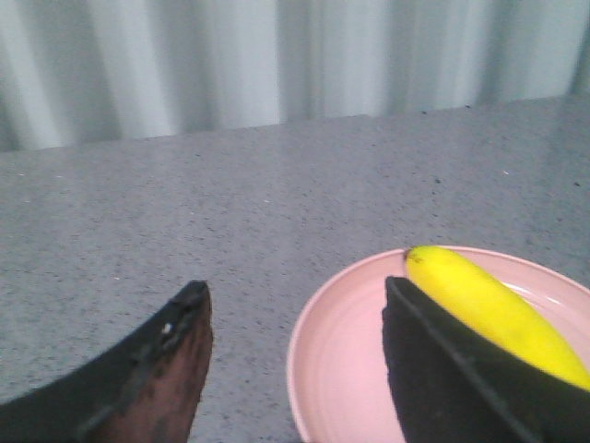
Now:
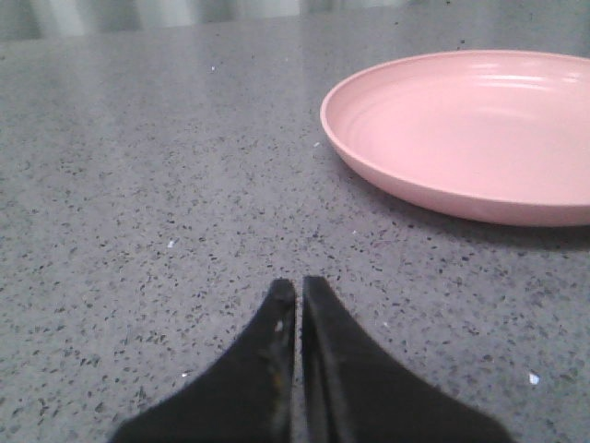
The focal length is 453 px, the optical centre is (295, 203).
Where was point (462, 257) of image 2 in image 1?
out of view
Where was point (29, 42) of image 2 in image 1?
[6, 164]
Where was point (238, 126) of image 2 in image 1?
[221, 316]
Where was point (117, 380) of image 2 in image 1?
out of view
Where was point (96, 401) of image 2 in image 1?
out of view
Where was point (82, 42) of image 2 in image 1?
[60, 166]
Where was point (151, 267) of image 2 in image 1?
out of view
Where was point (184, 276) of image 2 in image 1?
out of view
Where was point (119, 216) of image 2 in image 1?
out of view
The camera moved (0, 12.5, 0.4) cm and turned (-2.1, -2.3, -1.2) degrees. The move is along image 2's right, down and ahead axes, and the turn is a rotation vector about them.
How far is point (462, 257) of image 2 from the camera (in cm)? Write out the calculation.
In image 1: out of view, so can't triangulate
Estimated depth ≈ 19.9 cm
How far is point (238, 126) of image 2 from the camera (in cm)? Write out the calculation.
In image 1: (221, 316)
Lens distortion: small
Corrected for the turn = (221, 316) rotated by (2.1, 2.3, 1.2) degrees = (238, 297)
Disparity in y = 297 − 126 = 171 px
Pixels from centre = 297 − 203 = 94 px
Depth = (focal length × move down − pixels from centre × move ahead) / disparity = (453 × 12.5 − 94 × 0.4) / 171 = (5662.5 − 37.6) / 171 = 5624.9 / 171 = 32.9 cm
